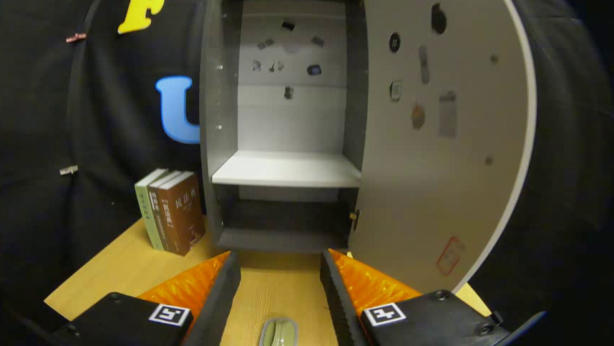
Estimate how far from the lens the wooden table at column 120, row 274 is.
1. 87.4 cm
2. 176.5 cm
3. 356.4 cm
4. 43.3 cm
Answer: 4
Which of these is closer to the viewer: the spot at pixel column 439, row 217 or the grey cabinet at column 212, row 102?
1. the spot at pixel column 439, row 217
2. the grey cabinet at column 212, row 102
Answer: 1
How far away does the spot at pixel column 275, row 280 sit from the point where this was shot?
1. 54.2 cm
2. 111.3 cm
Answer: 1
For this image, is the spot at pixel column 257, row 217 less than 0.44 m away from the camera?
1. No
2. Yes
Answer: 1
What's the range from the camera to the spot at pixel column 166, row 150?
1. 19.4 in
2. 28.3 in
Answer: 2
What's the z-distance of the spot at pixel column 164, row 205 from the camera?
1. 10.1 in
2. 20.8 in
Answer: 2
